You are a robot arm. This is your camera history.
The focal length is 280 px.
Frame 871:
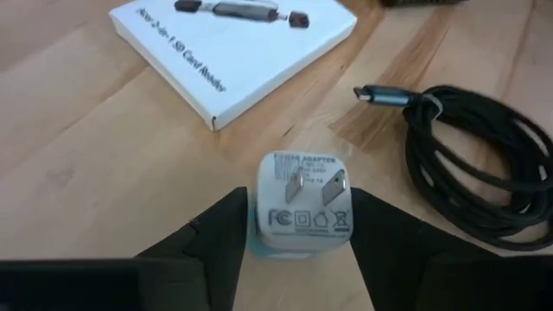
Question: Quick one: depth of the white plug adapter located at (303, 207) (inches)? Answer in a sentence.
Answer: In this image, the depth of the white plug adapter located at (303, 207) is roughly 3.6 inches.

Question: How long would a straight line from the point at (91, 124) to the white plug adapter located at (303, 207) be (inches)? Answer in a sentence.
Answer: As the crow flies, the point at (91, 124) to the white plug adapter located at (303, 207) is 4.3 inches.

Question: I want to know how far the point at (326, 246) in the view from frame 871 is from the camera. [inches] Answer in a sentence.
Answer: The range from the camera to the point at (326, 246) in the view from frame 871 is 3.6 inches.

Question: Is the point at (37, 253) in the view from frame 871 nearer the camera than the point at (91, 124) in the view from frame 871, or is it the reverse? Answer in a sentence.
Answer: Of the point at (37, 253) in the view from frame 871 and the point at (91, 124) in the view from frame 871, the one in front from the camera's view is the point at (37, 253) in the view from frame 871.

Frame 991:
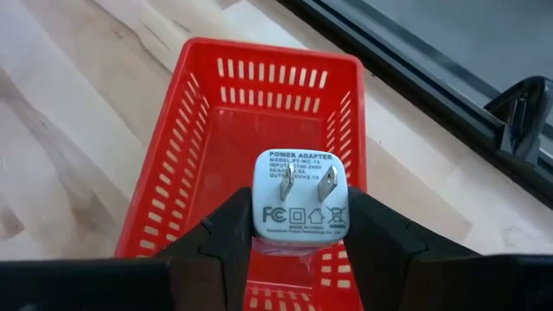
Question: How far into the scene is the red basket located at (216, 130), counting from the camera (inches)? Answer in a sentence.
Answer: The estimated depth of the red basket located at (216, 130) from the camera is 8.3 inches.

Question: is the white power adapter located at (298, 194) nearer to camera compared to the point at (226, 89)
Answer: Yes

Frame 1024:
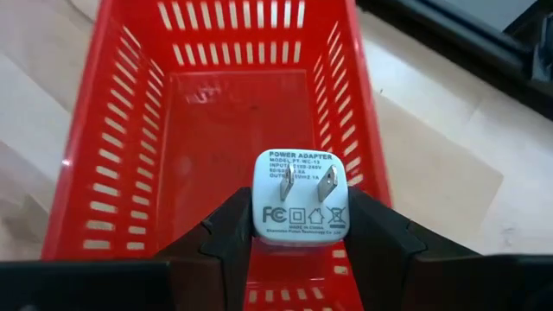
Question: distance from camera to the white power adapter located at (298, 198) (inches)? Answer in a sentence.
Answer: Along the camera's viewing axis, the white power adapter located at (298, 198) is 3.7 inches out.

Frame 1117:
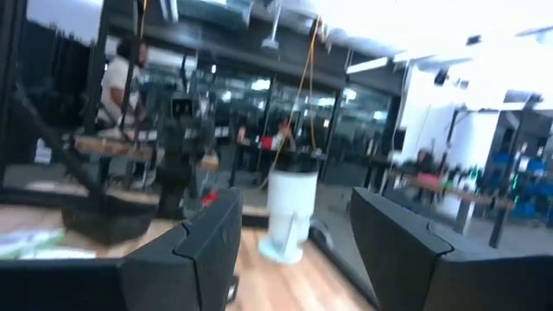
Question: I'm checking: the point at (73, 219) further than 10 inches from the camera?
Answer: Yes

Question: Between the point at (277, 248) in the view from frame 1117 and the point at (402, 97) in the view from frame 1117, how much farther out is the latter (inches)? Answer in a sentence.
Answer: Relative to the point at (277, 248) in the view from frame 1117, the point at (402, 97) in the view from frame 1117 is further back by 172.7 inches.

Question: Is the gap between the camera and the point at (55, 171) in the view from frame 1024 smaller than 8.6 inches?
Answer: Yes

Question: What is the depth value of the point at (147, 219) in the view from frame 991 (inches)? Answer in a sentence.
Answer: Relative to the camera, the point at (147, 219) in the view from frame 991 sits at a depth of 5.7 inches.

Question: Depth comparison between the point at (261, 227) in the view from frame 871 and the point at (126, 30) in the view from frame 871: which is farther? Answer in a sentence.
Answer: Comparing the point at (261, 227) in the view from frame 871 with the point at (126, 30) in the view from frame 871, the object at greater depth is the point at (126, 30) in the view from frame 871.

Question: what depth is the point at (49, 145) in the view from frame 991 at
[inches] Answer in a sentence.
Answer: In camera coordinates, the point at (49, 145) in the view from frame 991 has a depth of 8.1 inches.

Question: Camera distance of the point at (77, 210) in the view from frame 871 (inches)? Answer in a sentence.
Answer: Measured from the camera, the point at (77, 210) in the view from frame 871 is 4.5 inches away.

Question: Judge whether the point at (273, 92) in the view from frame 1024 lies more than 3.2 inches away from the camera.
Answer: Yes

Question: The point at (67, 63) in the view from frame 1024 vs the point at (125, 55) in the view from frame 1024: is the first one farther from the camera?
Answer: Yes

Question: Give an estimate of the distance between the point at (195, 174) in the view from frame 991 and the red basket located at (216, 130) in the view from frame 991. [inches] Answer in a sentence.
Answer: The red basket located at (216, 130) in the view from frame 991 lies at a distance from the point at (195, 174) in the view from frame 991 of about 1.5 inches.

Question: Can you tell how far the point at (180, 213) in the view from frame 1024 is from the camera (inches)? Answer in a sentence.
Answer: The estimated depth of the point at (180, 213) in the view from frame 1024 from the camera is 5.8 inches.

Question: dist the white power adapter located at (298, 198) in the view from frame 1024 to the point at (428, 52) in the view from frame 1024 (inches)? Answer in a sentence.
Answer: The distance of the white power adapter located at (298, 198) in the view from frame 1024 from the point at (428, 52) in the view from frame 1024 is about 6.4 inches.

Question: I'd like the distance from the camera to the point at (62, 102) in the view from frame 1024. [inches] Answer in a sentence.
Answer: The point at (62, 102) in the view from frame 1024 lies at roughly 6.7 inches from the camera.

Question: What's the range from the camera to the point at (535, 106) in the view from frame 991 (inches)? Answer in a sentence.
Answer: Looking through the camera, the point at (535, 106) in the view from frame 991 is about 7.8 inches away.

